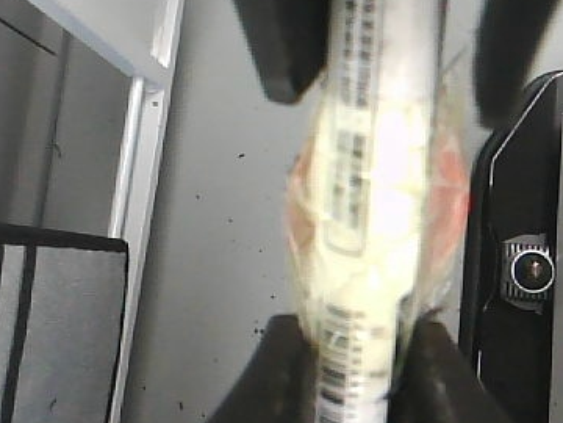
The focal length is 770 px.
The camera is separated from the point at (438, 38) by 9 cm.
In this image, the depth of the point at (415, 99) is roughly 9 cm.
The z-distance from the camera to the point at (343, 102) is 9 cm.
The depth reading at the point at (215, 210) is 110 cm.
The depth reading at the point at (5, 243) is 45 cm.
